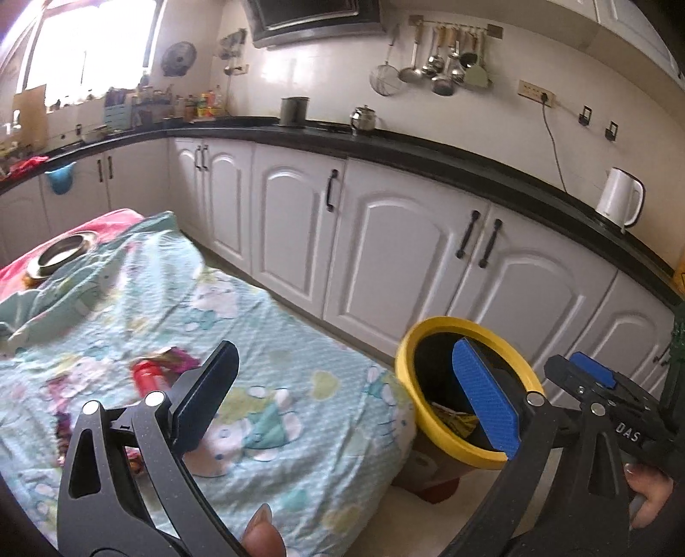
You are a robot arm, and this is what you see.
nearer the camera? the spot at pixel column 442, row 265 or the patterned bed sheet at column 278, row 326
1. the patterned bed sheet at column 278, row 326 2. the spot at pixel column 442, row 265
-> 1. the patterned bed sheet at column 278, row 326
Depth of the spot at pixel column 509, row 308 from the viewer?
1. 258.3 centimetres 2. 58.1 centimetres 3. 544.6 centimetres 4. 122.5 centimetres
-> 2. 58.1 centimetres
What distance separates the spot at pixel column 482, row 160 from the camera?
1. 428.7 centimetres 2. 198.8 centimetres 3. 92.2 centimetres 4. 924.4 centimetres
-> 3. 92.2 centimetres
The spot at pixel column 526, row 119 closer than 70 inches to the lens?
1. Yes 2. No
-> 1. Yes
